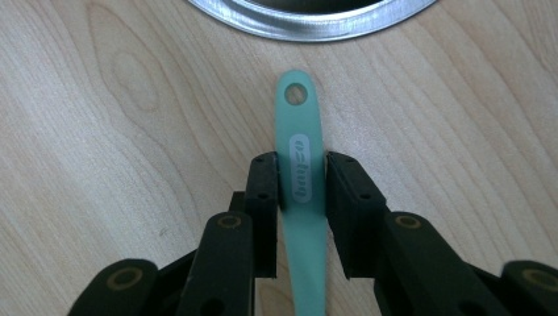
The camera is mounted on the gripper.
> distance from camera to the spot at [145, 152]? I need it in mm. Leave out the unit.
112
> Does the spot at [507, 113] lie beyond 70 mm of the camera? (yes/no)
yes
> How far is it from the green handle near [302, 163] over to the spot at [470, 292]? I need it in mm. Leave out the unit.
54
> Find which of the spot at [459, 208] and the spot at [470, 292] lies farther from the camera.
spot at [459, 208]
> Tell me how far it is between the spot at [459, 208] and the spot at [145, 152]. I need it in mm. Leave out the unit.
125
> I'd like the distance from the camera to the green handle near [302, 163]. I need it in mm. Leave out the unit.
91
> depth of the spot at [298, 224]
I need it in mm. Leave out the unit.
92
> Checking: how far is the spot at [205, 71] from my camera right now? I need it in mm. Leave out the unit.
107
